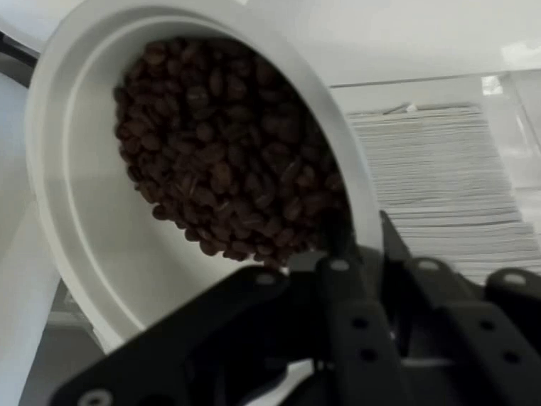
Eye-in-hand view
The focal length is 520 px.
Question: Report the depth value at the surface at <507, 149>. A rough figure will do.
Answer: Close to 15 in.

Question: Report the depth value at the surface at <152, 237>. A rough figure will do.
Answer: Close to 9 in.

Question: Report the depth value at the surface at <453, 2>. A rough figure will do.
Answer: Close to 11 in.

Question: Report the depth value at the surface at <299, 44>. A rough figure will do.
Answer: Close to 13 in.

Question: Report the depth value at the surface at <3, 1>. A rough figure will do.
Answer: Close to 10 in.

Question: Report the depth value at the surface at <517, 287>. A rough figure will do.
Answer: Close to 5 in.

